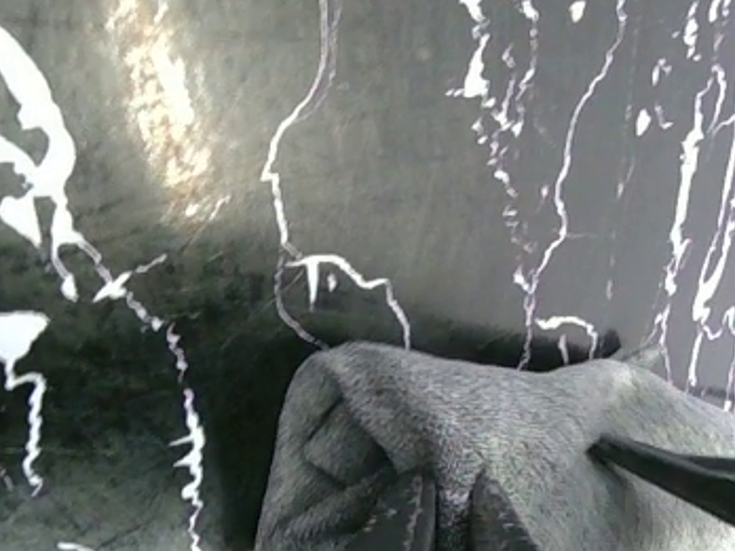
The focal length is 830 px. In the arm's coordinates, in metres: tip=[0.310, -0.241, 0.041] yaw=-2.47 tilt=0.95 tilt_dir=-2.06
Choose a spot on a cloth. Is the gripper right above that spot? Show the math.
Cloth: pixel (372, 412)
Where the gripper would land: (457, 490)
Offset right in the image: about -0.003 m
Offset up in the image: about 0.012 m
Image right, in the arm's axes = (cos(yaw), sin(yaw)) = (cos(-2.47), sin(-2.47)) = (-0.783, -0.622)
Image up, in the arm's axes = (-sin(yaw), cos(yaw)) = (0.622, -0.783)
Move = offset right * image right + offset up * image up = -0.003 * (-0.783, -0.622) + 0.012 * (0.622, -0.783) = (0.010, -0.008) m
New position = tip + move = (0.310, -0.241) + (0.010, -0.008) = (0.320, -0.249) m
Length of the move = sqrt(0.010^2 + (-0.008)^2) = 0.013 m
Lined up (within 0.02 m)? 0.013 < 0.02, so yes
